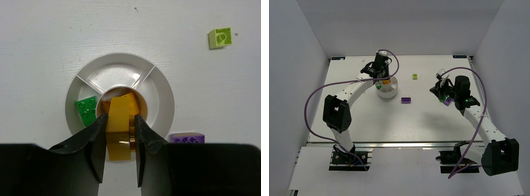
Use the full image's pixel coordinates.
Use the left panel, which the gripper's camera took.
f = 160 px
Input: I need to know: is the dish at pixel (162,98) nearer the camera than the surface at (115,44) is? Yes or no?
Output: Yes.
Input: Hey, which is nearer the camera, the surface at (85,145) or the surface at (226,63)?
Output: surface at (85,145)
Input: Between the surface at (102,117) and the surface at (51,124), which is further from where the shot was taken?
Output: surface at (51,124)
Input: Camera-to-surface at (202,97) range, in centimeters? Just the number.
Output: 32
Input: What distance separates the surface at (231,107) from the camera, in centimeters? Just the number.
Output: 33
